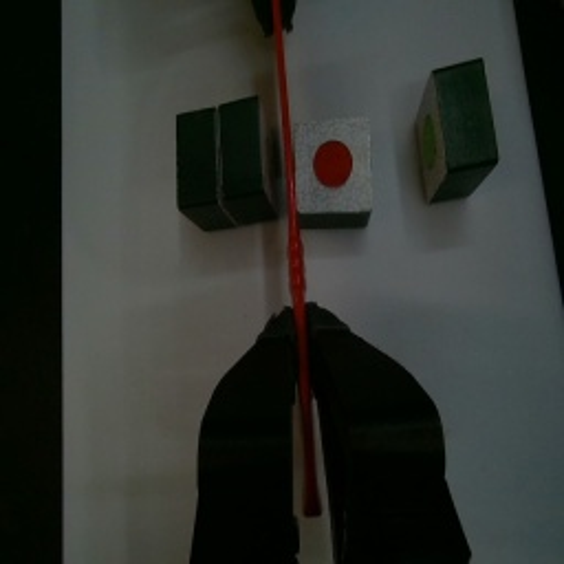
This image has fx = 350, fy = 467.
Distance of point (164, 239) from the lens? (Unit: cm)
Point (164, 239) appears at a camera distance of 19.8 cm.

Distance of point (219, 214) from the lens? (Unit: cm)
Point (219, 214) appears at a camera distance of 17.0 cm.

Distance of point (335, 254) from the lens? (Unit: cm)
Point (335, 254) appears at a camera distance of 18.1 cm.

